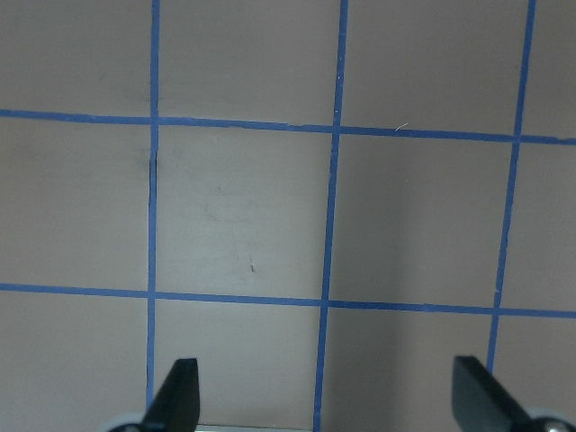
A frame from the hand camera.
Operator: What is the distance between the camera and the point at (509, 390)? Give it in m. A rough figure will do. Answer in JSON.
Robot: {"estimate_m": 0.59}
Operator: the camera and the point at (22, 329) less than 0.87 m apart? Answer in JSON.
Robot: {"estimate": true}
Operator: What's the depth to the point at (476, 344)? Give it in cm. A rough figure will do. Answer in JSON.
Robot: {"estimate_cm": 58}
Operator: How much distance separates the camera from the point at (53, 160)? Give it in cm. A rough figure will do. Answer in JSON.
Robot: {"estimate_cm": 55}
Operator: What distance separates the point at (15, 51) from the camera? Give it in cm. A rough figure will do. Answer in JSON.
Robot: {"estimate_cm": 54}
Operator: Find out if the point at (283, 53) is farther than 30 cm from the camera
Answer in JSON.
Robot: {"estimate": true}
